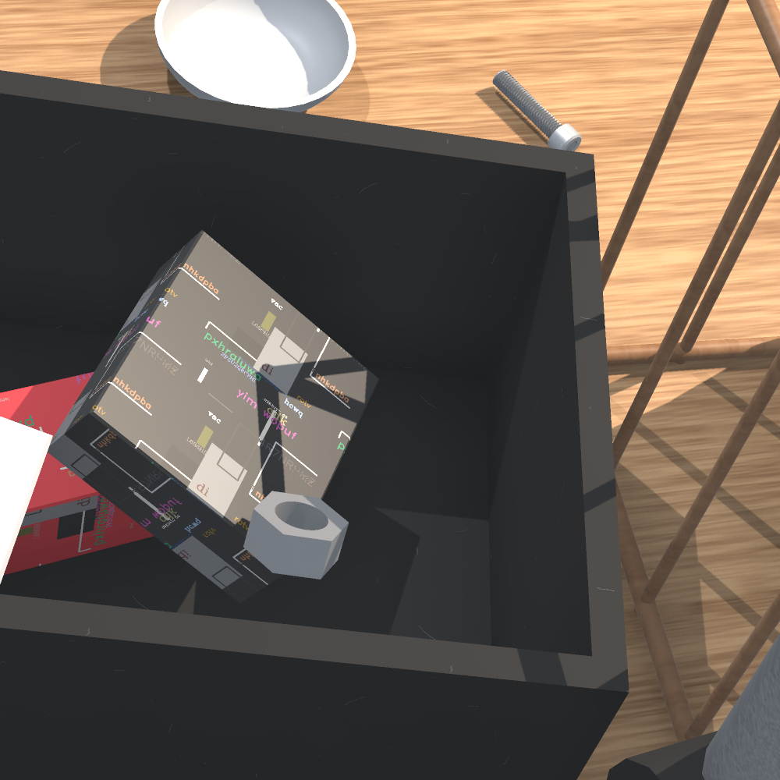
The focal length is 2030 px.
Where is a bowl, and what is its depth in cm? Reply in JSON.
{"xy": [257, 50], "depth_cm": 83.7}
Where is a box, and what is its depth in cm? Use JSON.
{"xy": [213, 411], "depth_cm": 63.0}
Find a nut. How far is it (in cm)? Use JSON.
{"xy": [296, 535], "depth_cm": 59.5}
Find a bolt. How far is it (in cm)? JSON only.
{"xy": [537, 114], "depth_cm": 83.9}
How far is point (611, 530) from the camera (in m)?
0.585
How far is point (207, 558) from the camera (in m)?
0.629
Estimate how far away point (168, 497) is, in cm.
61.5
